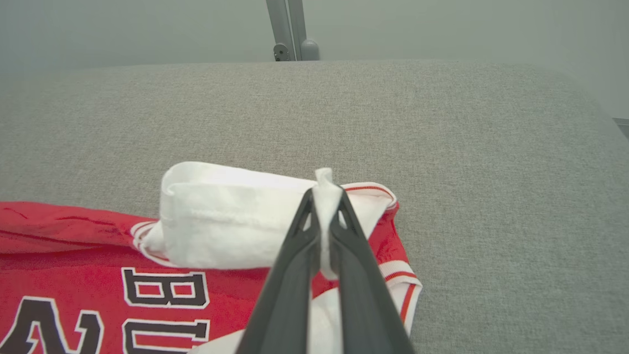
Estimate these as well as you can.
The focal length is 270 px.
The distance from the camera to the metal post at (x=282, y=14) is 57.3cm.
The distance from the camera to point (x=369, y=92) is 30.6cm.
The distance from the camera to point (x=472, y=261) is 19.4cm.
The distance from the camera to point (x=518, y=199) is 22.0cm.
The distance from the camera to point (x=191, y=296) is 18.9cm.
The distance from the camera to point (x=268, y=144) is 26.5cm.
